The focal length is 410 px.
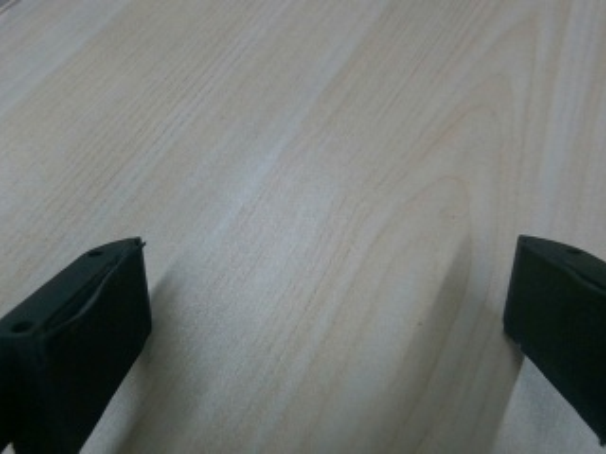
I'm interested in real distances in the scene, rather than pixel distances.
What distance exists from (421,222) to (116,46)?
12.0 centimetres

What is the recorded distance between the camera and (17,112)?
0.421 feet

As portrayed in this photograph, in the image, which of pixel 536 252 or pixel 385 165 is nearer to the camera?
pixel 536 252

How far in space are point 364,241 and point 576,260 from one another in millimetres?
50

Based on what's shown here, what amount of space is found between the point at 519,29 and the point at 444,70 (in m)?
0.038

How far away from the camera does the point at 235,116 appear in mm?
130

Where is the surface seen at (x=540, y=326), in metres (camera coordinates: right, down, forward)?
(0.045, 0.019, 0.078)

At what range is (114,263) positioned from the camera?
73 mm

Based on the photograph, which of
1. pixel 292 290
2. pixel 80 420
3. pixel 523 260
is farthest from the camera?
pixel 292 290

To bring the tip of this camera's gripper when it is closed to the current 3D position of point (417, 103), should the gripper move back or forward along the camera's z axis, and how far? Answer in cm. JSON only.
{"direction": "forward", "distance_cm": 2.1}

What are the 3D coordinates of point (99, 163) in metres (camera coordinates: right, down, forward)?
(-0.061, -0.019, 0.121)

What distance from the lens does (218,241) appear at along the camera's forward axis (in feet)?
0.363

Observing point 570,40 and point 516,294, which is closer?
point 516,294

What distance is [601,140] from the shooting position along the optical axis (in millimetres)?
129

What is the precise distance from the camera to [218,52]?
0.468ft

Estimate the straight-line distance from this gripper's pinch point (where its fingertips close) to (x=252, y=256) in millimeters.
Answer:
22

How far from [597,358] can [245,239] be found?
0.260 ft

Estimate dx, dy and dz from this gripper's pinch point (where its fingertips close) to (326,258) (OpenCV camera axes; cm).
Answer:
(-0.2, 0.2, -0.3)

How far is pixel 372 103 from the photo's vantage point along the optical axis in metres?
0.134

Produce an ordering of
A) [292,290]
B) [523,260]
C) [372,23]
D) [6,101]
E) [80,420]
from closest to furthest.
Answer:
[80,420], [523,260], [292,290], [6,101], [372,23]

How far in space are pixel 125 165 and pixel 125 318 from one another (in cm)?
6.1

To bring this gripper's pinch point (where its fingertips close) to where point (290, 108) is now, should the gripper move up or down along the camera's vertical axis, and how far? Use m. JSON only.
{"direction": "up", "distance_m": 0.045}

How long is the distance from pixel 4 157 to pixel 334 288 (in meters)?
0.106

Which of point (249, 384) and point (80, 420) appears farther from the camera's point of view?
point (249, 384)

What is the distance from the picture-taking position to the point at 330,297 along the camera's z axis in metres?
0.105

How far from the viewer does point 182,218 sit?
0.113m

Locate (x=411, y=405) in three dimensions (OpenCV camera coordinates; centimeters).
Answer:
(2.5, 4.1, 9.4)
